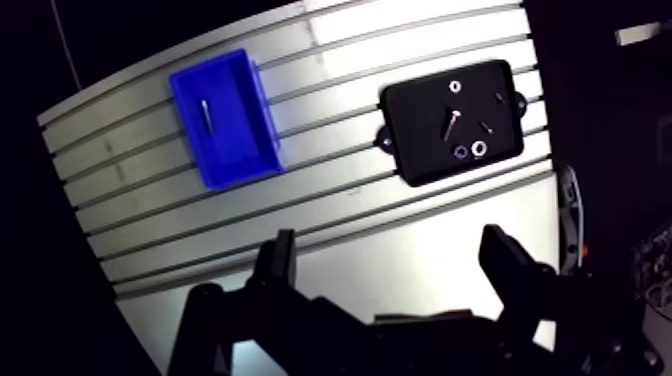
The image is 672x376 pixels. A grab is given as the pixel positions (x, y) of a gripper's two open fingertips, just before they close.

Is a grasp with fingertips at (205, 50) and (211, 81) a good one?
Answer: Yes

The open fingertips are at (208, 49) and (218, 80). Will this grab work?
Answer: Yes

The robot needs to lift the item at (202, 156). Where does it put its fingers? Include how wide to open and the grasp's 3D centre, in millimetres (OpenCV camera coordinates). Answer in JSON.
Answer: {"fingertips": [[185, 149], [220, 137]], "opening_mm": 52, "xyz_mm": [-158, -64, 491]}

